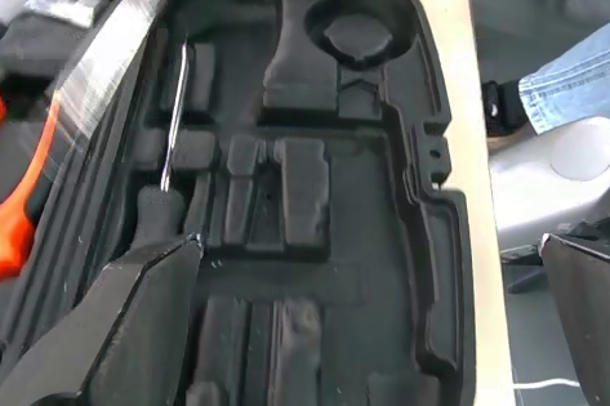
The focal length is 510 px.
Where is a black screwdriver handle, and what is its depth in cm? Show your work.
Position in the image: (161, 208)
Opposite edges: (136, 216), (181, 221)
Size in pixels = √((181 - 136)² + (221 - 216)²) = 45 px
True size ≈ 1.7 cm
Distance from the camera = focal length · true size / size in pixels = 510 · 1.7 / 45 = 19.3 cm
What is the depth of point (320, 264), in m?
0.204
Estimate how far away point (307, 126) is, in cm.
23.8
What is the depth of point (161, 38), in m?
0.244
